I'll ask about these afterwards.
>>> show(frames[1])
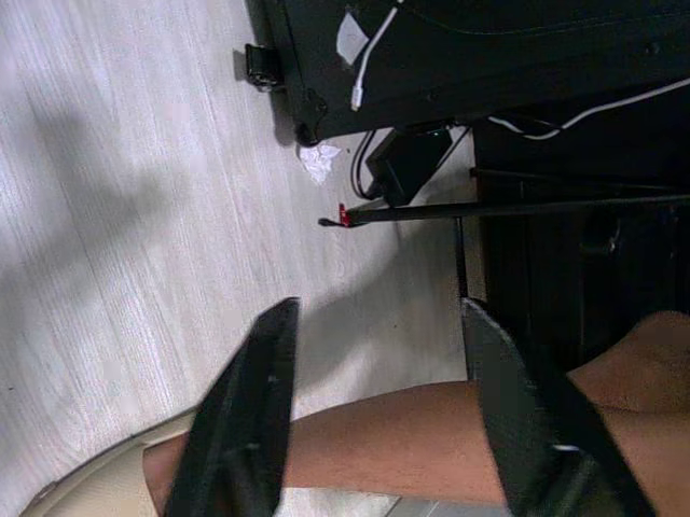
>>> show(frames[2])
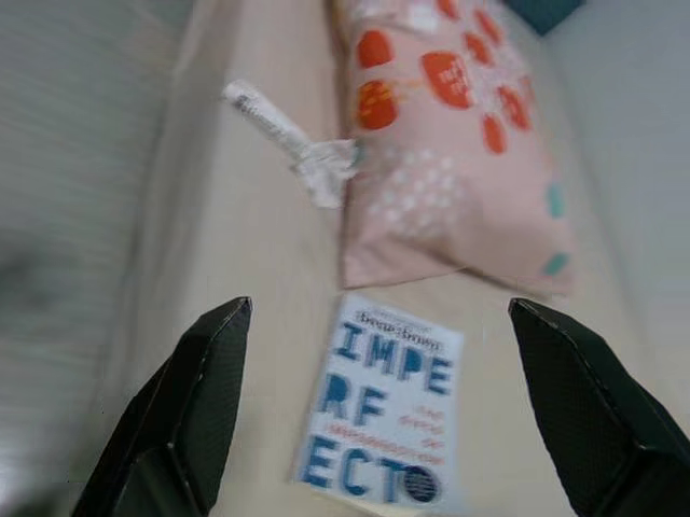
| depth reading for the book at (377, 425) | 17.2 in |
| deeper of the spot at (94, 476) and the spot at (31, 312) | the spot at (31, 312) |
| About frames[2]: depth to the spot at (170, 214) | 19.2 in |
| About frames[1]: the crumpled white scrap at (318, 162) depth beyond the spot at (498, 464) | 26.5 in |
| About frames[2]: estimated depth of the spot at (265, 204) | 19.6 in |
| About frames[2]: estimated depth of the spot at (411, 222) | 20.2 in |
